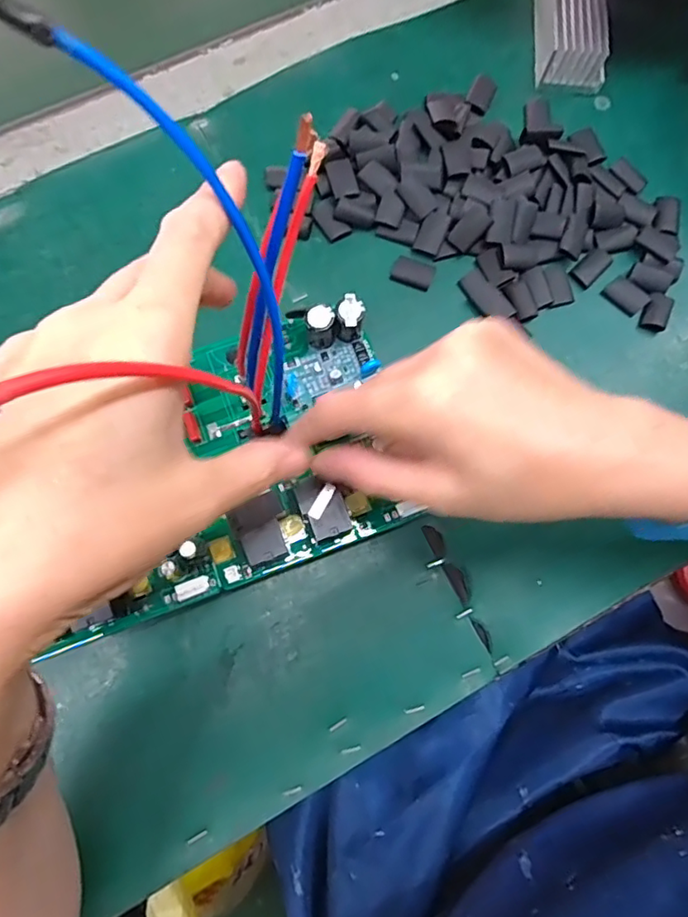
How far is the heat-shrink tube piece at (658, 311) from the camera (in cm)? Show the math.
Opposite edges: (662, 293), (649, 331)
True span ≈ 2.4 cm
Apparent span = √((662 − 649)² + (331 − 293)²) = 40 px
Focal length ≈ 560 px
Distance = focal length × true span ÷ apparent span = 560 × 2.4 ÷ 40 = 33.6 cm
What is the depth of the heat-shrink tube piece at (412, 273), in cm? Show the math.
Opposite edges: (392, 265), (433, 279)
True span ≈ 2.6 cm
Apparent span = √((433 − 392)² + (279 − 265)²) = 43 px
Distance = focal length × true span ÷ apparent span = 560 × 2.6 ÷ 43 = 33.9 cm
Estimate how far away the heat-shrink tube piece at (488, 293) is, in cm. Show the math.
Opposite edges: (469, 271), (509, 318)
True span ≈ 3.7 cm
Apparent span = √((509 − 469)² + (318 − 271)²) = 62 px
Distance = focal length × true span ÷ apparent span = 560 × 3.7 ÷ 62 = 33.4 cm
